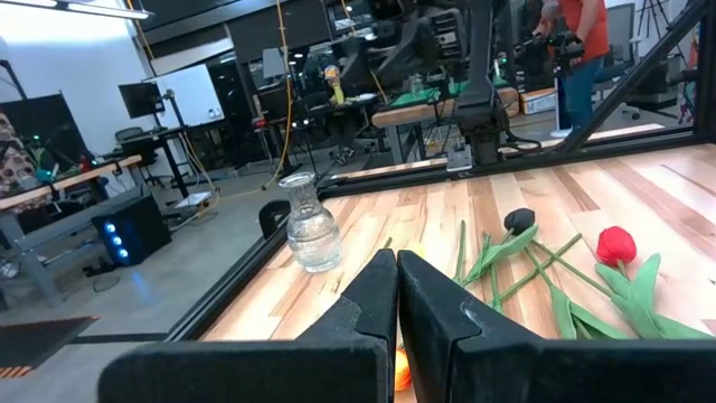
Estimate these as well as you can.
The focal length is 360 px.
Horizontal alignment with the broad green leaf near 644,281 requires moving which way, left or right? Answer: Right.
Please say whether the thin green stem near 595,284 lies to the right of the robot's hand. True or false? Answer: True.
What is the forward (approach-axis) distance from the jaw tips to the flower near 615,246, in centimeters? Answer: 23.5 centimeters.
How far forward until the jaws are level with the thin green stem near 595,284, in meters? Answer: 0.205 meters.
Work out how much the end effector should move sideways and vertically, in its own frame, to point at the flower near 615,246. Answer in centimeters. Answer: 24.9 centimeters to the right, 11.0 centimeters down.
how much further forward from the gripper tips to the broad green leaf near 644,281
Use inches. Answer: 7.1 inches.
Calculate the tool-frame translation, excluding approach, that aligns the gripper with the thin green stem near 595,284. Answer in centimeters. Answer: 21.6 centimeters to the right, 13.6 centimeters down.
